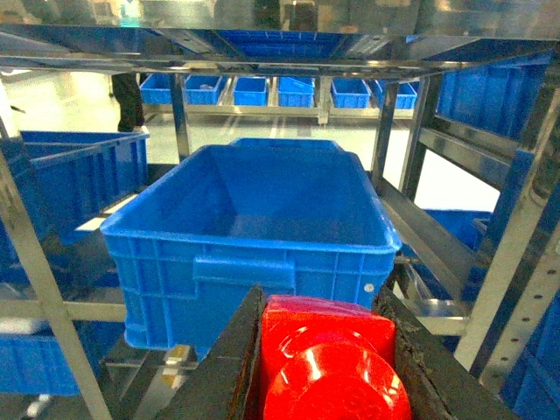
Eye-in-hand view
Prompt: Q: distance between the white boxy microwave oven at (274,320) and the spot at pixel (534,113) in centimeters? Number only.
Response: White boxy microwave oven not visible

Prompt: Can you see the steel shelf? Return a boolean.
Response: True

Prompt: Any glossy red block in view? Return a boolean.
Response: True

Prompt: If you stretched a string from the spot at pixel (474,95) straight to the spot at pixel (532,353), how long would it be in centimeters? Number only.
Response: 62.6

